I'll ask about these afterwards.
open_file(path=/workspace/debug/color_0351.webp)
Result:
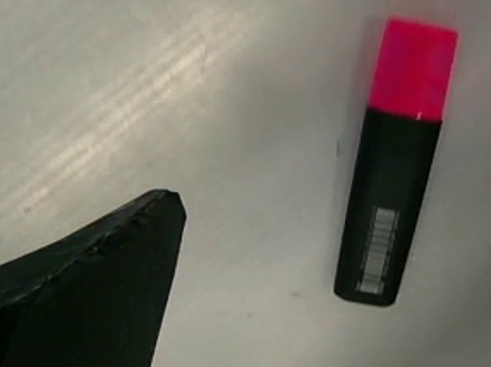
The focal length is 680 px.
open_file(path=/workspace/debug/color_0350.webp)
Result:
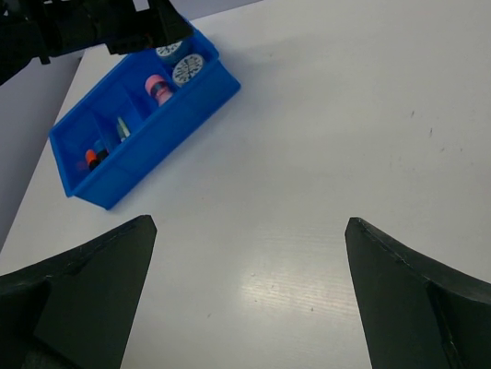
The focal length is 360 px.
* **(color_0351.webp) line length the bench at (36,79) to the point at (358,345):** 15.5 centimeters
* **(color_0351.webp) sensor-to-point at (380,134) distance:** 23.0 centimeters
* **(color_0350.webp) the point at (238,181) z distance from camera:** 56.0 centimeters
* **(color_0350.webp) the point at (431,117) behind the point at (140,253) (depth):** 31.4 centimeters
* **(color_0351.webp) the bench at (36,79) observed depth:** 25.4 centimeters
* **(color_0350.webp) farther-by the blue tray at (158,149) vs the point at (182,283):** 9.8 centimeters
